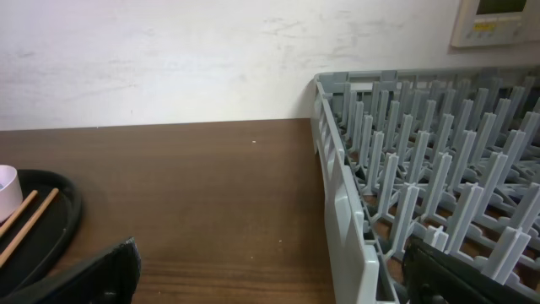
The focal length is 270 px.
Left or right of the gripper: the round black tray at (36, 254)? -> Left.
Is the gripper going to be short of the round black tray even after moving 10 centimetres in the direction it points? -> Yep.
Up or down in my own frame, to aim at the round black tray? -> Down.
